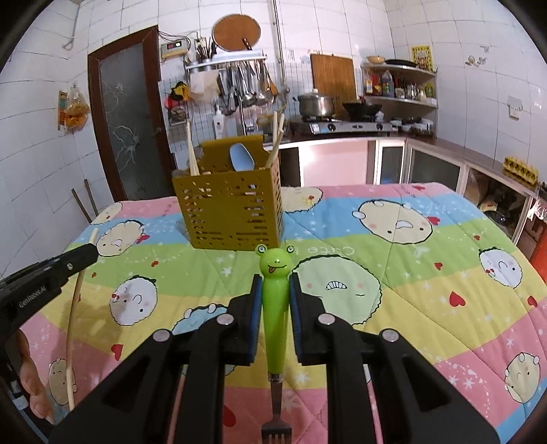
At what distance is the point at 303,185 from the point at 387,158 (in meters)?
0.70

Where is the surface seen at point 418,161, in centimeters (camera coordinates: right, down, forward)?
(106.9, -46.9, 124.3)

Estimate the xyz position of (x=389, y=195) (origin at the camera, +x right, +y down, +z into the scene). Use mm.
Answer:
(253, -63, 412)

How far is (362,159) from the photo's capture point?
1342 millimetres

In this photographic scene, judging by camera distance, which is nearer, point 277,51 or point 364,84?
point 277,51

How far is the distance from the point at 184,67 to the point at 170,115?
400mm

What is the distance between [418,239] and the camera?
283mm

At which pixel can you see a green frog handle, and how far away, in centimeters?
(275,307), 10.7 centimeters

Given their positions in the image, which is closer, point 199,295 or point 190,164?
point 199,295

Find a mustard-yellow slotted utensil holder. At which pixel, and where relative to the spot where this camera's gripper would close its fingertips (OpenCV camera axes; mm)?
[232,208], offset (-59, -59, 165)

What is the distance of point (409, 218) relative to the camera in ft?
1.10

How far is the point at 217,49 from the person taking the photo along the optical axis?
1111 millimetres

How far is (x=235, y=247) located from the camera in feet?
1.08

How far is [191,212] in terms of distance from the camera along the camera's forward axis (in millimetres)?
310

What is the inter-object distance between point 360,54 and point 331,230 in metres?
2.05

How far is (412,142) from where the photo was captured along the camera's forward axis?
1232 mm

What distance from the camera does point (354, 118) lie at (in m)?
1.35

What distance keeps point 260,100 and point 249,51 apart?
1.439 feet

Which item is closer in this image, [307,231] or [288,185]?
[307,231]
